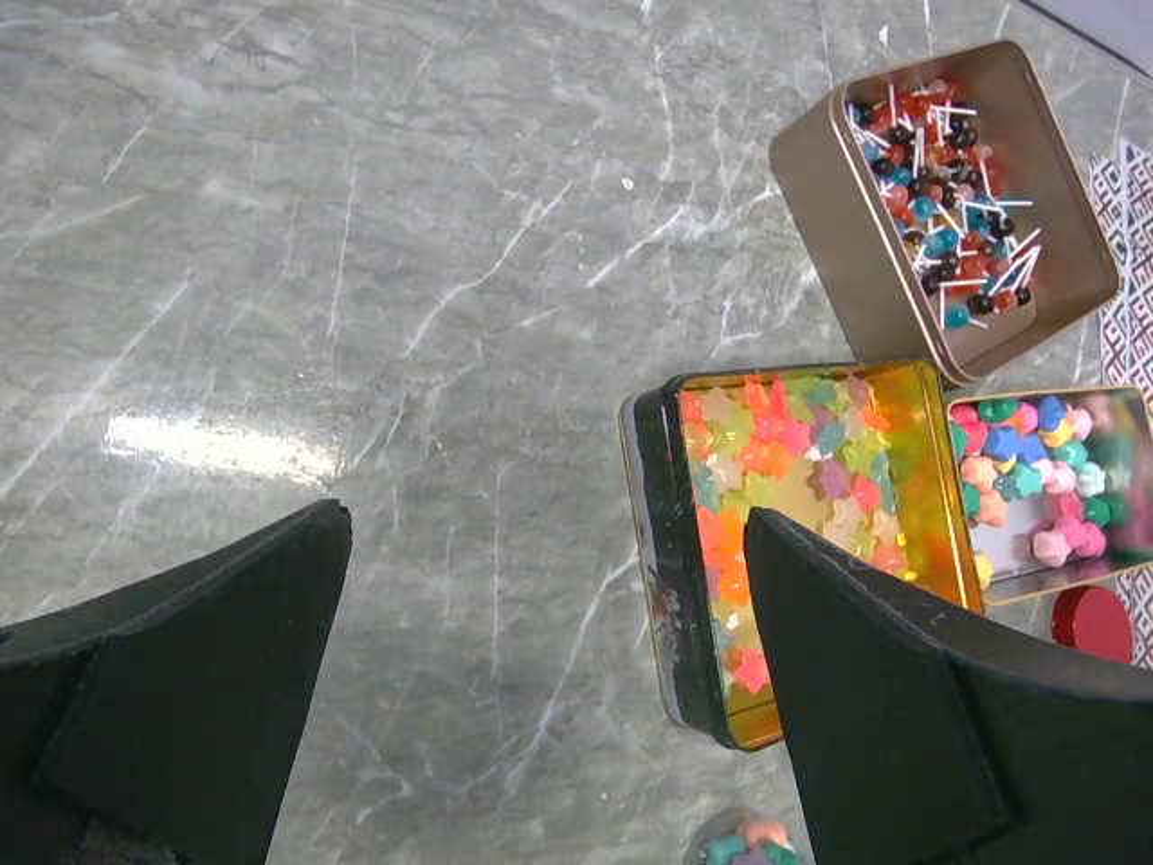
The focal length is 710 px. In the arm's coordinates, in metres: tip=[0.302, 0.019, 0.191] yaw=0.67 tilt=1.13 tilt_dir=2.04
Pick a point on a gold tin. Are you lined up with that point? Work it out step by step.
Gold tin: pixel (887, 314)
Spot straight below the gripper: (404, 551)
Gap right in the picture ≈ 0.255 m
Gap up in the picture ≈ 0.140 m
Picture right, in the arm's axes = (cos(yaw), sin(yaw)) = (cos(0.67), sin(0.67)) = (0.784, 0.621)
Picture up, in the arm's axes = (-sin(yaw), cos(yaw)) = (-0.621, 0.784)
Move = gap right * picture right + gap up * picture up = 0.255 * (0.784, 0.621) + 0.140 * (-0.621, 0.784) = (0.113, 0.268) m
Goal = tip + move = (0.302, 0.019) + (0.113, 0.268) = (0.415, 0.287) m
Distance to move = sqrt(0.113^2 + 0.268^2) = 0.291 m
Lined up (within 0.02 m)? 0.291 >= 0.02, so no
